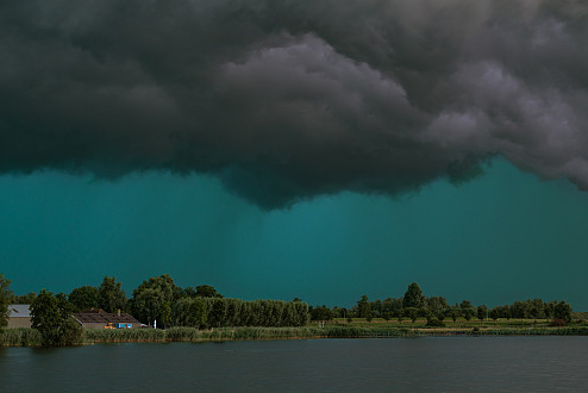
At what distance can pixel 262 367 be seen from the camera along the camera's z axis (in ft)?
210

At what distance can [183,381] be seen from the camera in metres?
50.2

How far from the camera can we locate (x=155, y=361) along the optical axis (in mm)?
71543

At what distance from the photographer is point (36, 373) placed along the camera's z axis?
55449 mm

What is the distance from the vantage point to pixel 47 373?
55826mm

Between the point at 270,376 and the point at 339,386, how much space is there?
8.69 meters

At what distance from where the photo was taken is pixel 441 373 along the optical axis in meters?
57.7

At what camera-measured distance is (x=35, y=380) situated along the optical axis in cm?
5010

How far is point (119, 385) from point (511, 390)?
975 inches

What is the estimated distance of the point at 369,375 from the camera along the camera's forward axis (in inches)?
2201

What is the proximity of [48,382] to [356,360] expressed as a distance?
35.8 metres

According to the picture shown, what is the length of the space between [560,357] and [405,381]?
112ft

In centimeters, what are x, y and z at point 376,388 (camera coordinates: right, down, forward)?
(518, 1205, 4560)

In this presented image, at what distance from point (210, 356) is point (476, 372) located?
32.2 meters

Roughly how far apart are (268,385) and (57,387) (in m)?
13.4

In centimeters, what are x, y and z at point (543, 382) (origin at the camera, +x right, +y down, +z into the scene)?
(1652, 1236, 4828)

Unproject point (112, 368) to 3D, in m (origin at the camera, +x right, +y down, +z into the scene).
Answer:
(-15.29, 14.51, 61.31)

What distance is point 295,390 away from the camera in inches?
1758
